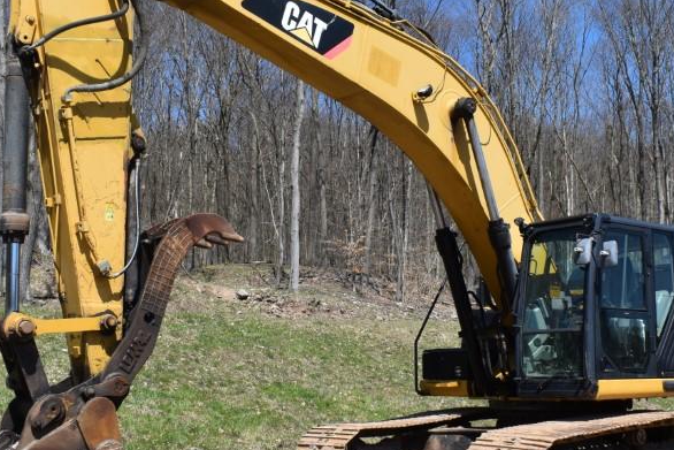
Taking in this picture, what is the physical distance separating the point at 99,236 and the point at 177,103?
3126 centimetres

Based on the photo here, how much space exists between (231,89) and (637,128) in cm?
1522

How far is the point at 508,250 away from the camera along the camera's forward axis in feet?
27.6

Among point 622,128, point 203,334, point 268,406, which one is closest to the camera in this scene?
point 268,406

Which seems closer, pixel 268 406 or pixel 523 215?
pixel 523 215

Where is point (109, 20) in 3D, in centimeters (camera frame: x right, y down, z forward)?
(-154, -139, 655)

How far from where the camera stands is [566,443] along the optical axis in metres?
7.58

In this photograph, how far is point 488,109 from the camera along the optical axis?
867 cm

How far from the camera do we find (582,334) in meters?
7.80

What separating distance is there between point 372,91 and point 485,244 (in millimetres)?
1808

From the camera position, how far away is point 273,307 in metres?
20.8

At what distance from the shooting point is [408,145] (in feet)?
27.4

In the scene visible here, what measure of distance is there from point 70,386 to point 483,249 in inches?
156

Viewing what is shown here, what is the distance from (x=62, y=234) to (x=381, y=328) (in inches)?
594

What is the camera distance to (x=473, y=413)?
9467mm

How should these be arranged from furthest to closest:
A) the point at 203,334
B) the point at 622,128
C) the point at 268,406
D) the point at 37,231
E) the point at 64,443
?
the point at 622,128 → the point at 37,231 → the point at 203,334 → the point at 268,406 → the point at 64,443

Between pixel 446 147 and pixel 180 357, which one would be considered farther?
pixel 180 357

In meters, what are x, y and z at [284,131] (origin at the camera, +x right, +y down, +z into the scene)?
(-1.79, -3.20, 32.90)

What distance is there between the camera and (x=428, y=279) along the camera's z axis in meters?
31.4

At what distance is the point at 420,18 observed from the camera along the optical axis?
3045 centimetres

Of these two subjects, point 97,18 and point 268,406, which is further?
point 268,406

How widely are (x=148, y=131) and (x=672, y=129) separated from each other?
2024cm

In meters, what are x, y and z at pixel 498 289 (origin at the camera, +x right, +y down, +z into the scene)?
(1.47, 0.58, 8.63)
